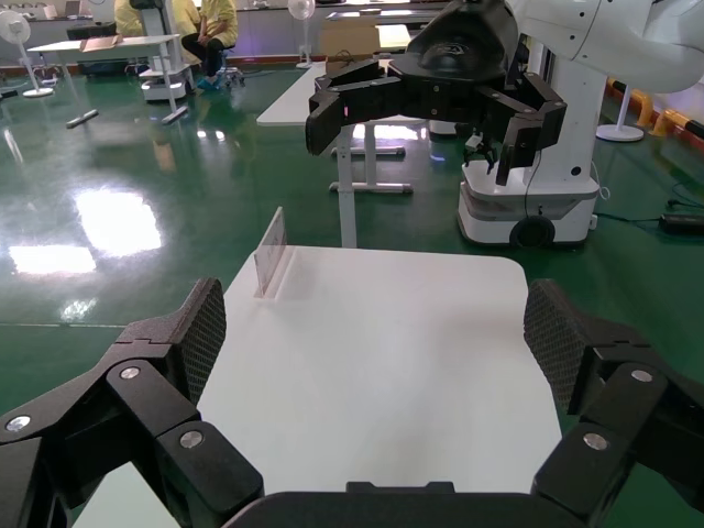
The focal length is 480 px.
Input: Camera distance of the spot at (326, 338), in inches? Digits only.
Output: 33.1
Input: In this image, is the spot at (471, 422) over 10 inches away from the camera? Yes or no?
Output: Yes
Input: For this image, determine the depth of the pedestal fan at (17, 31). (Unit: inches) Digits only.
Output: 145.8
